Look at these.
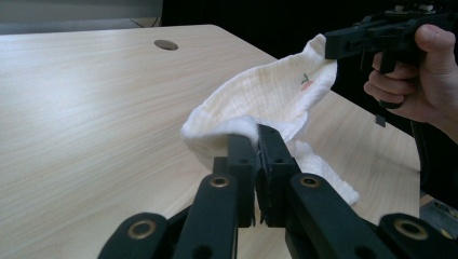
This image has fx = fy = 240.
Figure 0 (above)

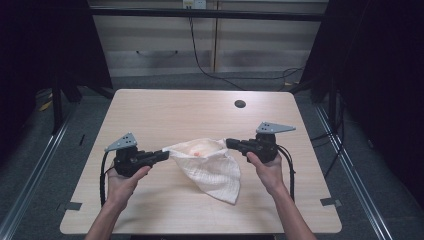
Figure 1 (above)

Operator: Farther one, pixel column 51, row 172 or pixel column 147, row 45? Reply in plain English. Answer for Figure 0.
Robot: Pixel column 147, row 45, I'd say.
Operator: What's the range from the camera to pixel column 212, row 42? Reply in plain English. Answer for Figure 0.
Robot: Somewhere near 575 millimetres.
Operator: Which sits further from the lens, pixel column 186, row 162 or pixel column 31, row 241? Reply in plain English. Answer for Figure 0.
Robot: Pixel column 186, row 162 is further.
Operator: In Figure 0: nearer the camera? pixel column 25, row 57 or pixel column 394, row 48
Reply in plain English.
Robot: Pixel column 394, row 48, by the look of it.
